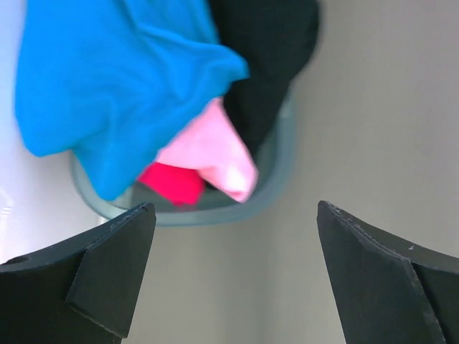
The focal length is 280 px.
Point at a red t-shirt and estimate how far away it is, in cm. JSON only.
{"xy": [172, 183], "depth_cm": 30.6}
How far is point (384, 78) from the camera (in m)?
0.355
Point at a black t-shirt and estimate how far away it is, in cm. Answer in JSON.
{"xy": [265, 64], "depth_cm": 26.4}
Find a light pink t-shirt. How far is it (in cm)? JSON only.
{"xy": [215, 154], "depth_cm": 27.5}
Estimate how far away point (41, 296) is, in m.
0.064
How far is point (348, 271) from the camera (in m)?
0.107
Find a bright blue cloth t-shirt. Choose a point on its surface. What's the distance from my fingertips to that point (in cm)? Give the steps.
Where the fingertips would meet: pixel (234, 208), depth ≈ 14.9 cm
Bright blue cloth t-shirt: pixel (107, 86), depth ≈ 24.5 cm
Forward = object depth - fingertip depth = 24.5 - 14.9 = 9.6 cm
Right of the fingertips ≈ -11.1 cm
Down from the fingertips ≈ -9.5 cm
Distance = √(forward² + right² + down²) = √(9.6² + (-11.1)² + (-9.5)²) = 17.5 cm
